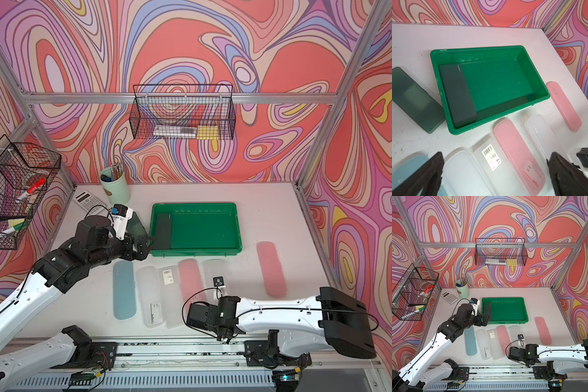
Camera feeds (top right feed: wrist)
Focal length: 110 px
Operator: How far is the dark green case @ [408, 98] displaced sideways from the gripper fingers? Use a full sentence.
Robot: For the fingers to line up with the dark green case @ [408, 98], the hand should shift 9.2 in to the left.
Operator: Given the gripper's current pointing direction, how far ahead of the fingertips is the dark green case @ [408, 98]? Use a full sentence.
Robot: The approach depth from the fingertips to the dark green case @ [408, 98] is about 7.7 in.
